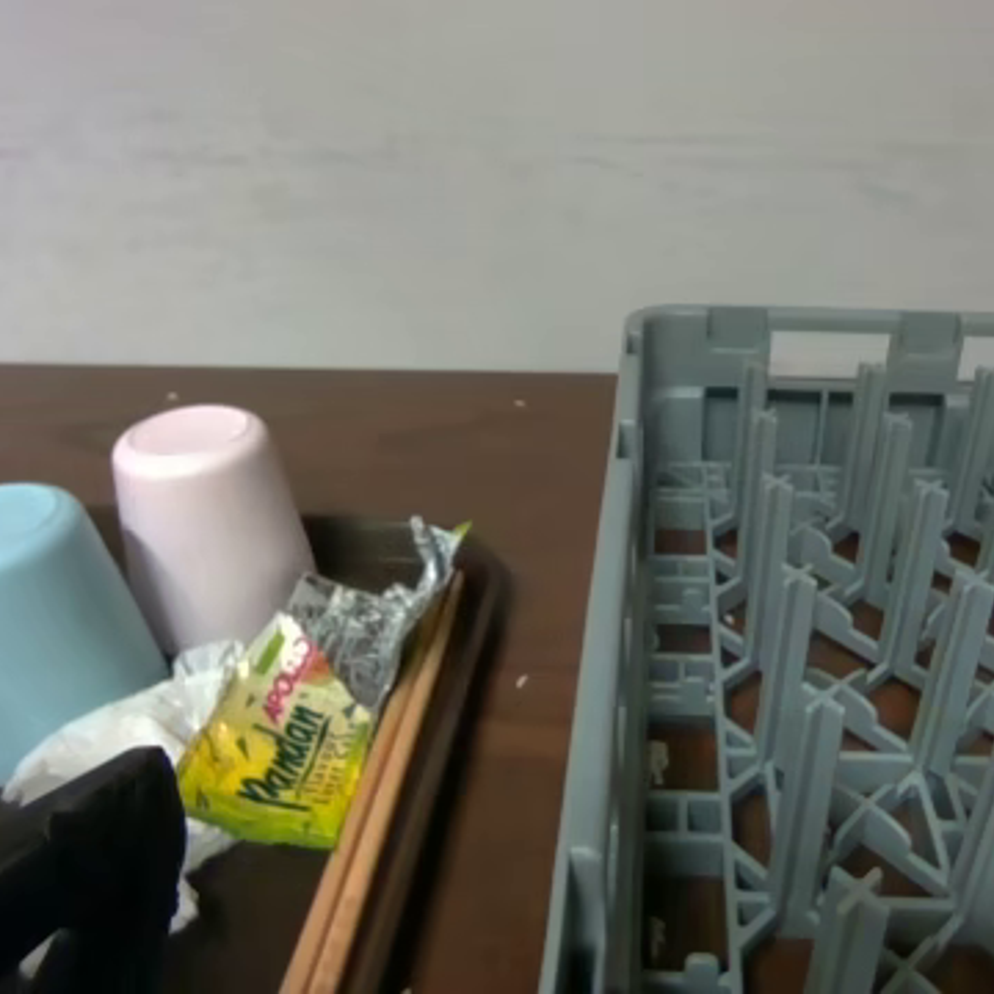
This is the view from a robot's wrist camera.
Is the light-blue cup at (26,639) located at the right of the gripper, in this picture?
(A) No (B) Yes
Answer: A
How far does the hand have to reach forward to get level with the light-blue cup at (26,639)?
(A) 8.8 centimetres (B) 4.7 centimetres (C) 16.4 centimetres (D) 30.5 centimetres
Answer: C
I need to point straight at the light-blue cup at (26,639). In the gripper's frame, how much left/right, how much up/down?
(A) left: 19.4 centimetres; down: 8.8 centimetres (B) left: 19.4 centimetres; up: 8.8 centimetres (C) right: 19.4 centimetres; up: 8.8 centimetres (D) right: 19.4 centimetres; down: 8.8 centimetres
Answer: A
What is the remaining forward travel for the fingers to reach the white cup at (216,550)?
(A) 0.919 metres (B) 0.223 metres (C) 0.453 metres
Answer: B
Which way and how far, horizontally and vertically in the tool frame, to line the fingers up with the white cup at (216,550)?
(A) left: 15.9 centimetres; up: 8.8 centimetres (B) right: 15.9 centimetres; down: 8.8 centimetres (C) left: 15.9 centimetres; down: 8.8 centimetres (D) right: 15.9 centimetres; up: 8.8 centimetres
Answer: C
